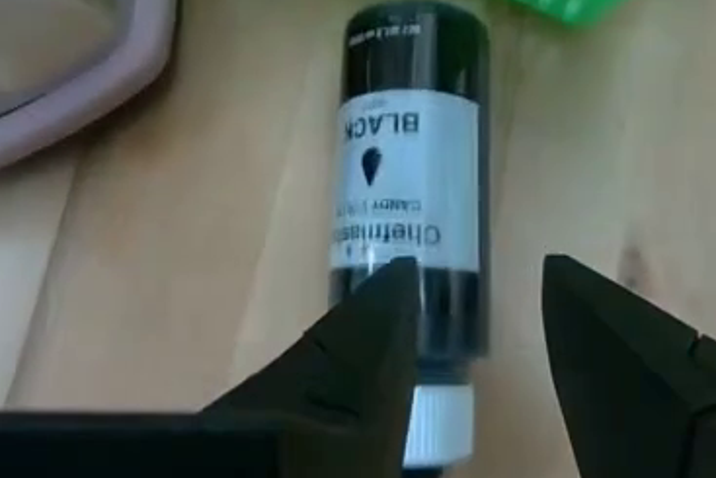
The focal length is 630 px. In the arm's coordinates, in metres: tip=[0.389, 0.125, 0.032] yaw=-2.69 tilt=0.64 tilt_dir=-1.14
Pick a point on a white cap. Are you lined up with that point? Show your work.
White cap: pixel (432, 434)
Where the gripper would land if lowered vertically: (476, 289)
Error right in the image ≈ -0.010 m
Error up in the image ≈ -0.027 m
Image right, in the arm's axes = (cos(yaw), sin(yaw)) = (cos(-2.69), sin(-2.69)) = (-0.900, -0.436)
Image up, in the arm's axes = (-sin(yaw), cos(yaw)) = (0.436, -0.900)
Move = error right × image right + error up × image up = -0.010 × (-0.900, -0.436) + (-0.027) × (0.436, -0.900) = (-0.003, 0.029) m
Goal = tip + move = (0.389, 0.125) + (-0.003, 0.029) = (0.386, 0.154) m
Distance to move = √((-0.003)² + 0.029²) = 0.029 m
Lined up (within 0.02 m)? 0.029 ≥ 0.02, so no
